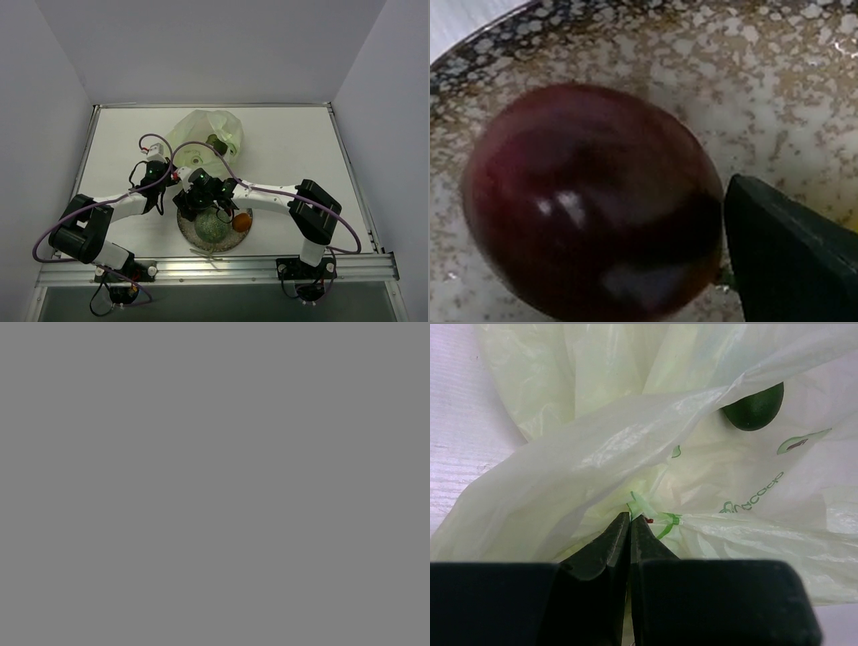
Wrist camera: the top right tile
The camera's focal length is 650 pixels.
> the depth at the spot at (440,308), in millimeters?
Roughly 203mm from the viewpoint.
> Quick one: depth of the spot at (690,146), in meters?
The spot at (690,146) sits about 0.156m away.
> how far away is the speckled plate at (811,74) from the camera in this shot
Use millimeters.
The depth is 179mm.
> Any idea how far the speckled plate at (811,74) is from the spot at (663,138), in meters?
My estimate is 0.053m.
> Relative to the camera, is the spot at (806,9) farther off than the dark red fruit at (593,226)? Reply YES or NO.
YES
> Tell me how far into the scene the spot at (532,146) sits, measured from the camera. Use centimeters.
That's 14.3cm.
